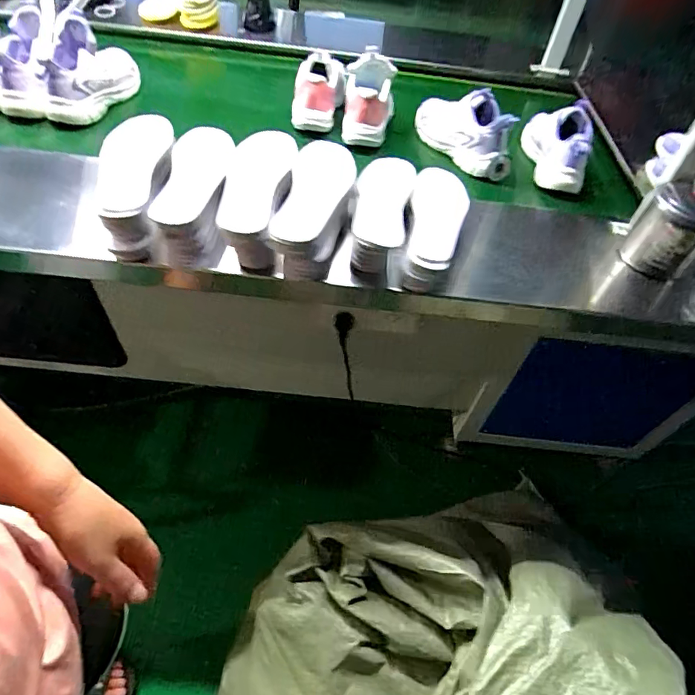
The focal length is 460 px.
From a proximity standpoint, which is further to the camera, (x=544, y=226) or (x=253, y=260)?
(x=544, y=226)

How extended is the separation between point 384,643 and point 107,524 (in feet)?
1.886

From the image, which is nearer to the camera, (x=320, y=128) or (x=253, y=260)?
(x=253, y=260)

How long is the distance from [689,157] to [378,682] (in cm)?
90.9

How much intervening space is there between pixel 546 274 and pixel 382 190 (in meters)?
0.292

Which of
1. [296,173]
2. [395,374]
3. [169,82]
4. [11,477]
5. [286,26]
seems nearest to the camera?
[11,477]

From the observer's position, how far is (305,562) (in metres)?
0.795

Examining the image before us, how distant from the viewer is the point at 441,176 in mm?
658

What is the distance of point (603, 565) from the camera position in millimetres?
1092

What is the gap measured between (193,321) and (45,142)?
0.410 m

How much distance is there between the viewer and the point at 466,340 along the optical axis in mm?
853

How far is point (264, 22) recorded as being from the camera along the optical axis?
105.3 cm

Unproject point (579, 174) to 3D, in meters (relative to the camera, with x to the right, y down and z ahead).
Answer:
(0.392, -0.292, 0.773)

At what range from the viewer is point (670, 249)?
2.022ft

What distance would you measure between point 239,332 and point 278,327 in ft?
0.290

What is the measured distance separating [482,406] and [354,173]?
672 mm

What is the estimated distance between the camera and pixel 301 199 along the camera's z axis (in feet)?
2.190

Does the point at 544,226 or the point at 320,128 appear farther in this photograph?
the point at 320,128

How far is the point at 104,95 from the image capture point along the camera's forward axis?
843mm

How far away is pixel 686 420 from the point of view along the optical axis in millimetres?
1076

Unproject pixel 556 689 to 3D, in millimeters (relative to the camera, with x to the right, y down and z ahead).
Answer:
(274, 448, 600)

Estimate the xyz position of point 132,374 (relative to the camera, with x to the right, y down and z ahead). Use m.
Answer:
(-0.497, 0.062, 1.056)

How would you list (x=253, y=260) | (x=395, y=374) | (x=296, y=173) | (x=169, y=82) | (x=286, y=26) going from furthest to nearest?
1. (x=286, y=26)
2. (x=169, y=82)
3. (x=395, y=374)
4. (x=296, y=173)
5. (x=253, y=260)
